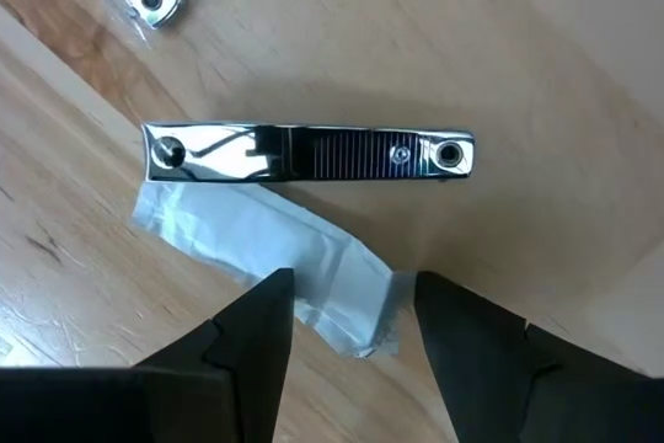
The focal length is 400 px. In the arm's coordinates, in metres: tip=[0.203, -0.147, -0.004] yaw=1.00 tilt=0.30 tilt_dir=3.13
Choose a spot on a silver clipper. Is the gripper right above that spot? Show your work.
Silver clipper: pixel (308, 153)
Spot straight below the gripper: (359, 294)
Gap right in the picture ≈ -0.011 m
Gap up in the picture ≈ 0.037 m
Picture right, in the arm's axes = (cos(yaw), sin(yaw)) = (cos(1.00), sin(1.00)) = (0.540, 0.841)
Picture up, in the arm's axes = (-sin(yaw), cos(yaw)) = (-0.841, 0.540)
Move = gap right · picture right + gap up · picture up = -0.011 · (0.540, 0.841) + 0.037 · (-0.841, 0.540) = (-0.037, 0.011) m
New position = tip + move = (0.203, -0.147) + (-0.037, 0.011) = (0.166, -0.136) m
Distance to move = √((-0.037)² + 0.011²) = 0.039 m
Lined up (within 0.02 m)? 0.039 ≥ 0.02, so no
